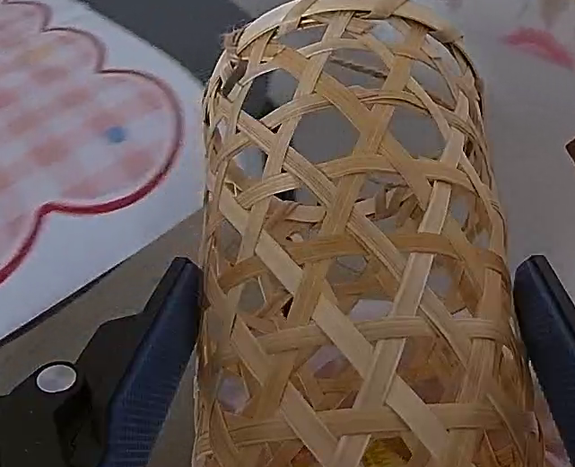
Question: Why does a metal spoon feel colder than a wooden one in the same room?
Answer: Metal conducts heat away from your hand faster than wood does, so it feels colder.

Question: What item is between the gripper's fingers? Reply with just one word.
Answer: Basket

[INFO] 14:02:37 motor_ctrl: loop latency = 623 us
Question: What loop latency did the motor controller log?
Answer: The logged loop latency was 623 us.

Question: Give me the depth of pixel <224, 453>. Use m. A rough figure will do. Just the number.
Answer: 0.10

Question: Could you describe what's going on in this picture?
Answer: A tall, rounded woven basket stands between two dark gripper fingers and fills the middle of the view. Behind it to the left is a white surface with a pink checked, scalloped pattern edged in red. The rest of the background is blurry and mostly grey.

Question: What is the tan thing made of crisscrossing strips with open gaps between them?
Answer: It is a woven basket that looks like it is made of bamboo.

